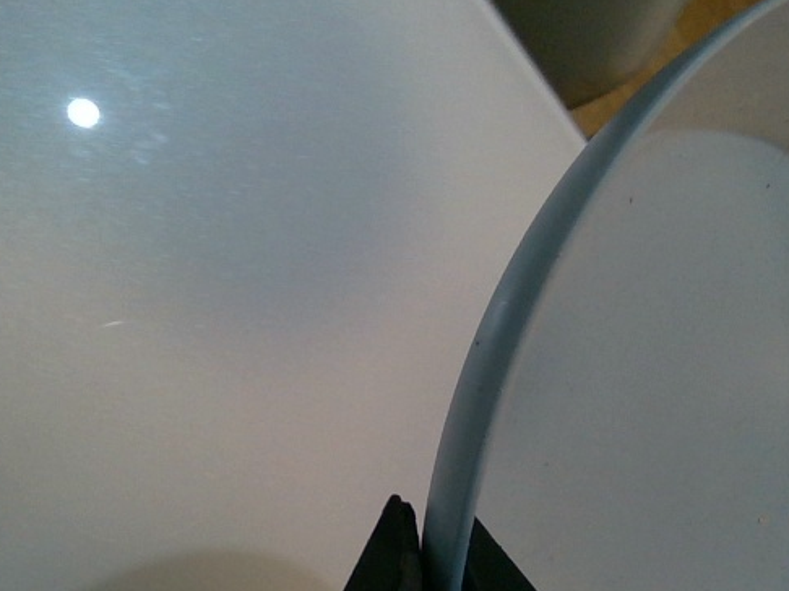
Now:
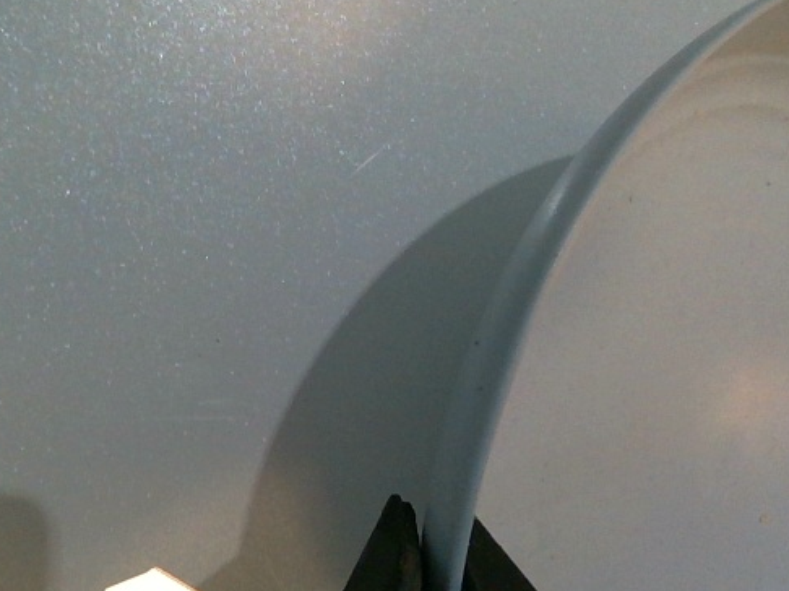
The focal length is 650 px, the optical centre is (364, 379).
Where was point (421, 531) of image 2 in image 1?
on the gripper
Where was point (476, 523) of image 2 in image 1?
on the gripper
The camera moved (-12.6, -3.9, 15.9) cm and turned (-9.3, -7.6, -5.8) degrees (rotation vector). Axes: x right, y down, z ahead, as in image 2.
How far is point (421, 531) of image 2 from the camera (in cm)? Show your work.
Same point in image 1: it moves with the camera, so can't triangulate
Depth by eye ≈ 8.7 cm
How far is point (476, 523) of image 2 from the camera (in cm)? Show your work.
Same point in image 1: it moves with the camera, so can't triangulate
Depth by eye ≈ 8.7 cm
